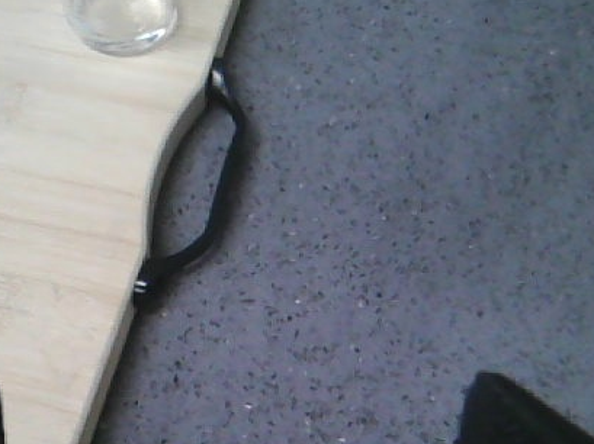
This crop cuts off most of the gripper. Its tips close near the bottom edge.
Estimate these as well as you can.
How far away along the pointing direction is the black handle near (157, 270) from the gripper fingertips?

12.4 cm

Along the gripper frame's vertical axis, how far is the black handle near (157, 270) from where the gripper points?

down by 2.5 cm

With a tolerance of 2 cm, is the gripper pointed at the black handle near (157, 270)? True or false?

false

